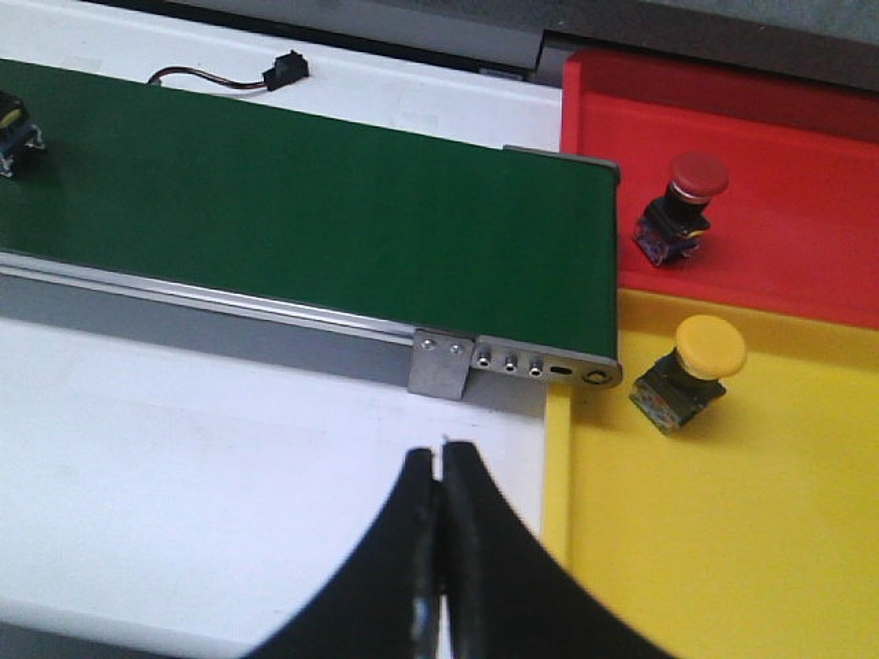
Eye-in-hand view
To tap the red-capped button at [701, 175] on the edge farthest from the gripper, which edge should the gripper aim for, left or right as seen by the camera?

right

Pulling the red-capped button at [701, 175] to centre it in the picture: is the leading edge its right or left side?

left

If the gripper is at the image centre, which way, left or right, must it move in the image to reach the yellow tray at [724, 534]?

right

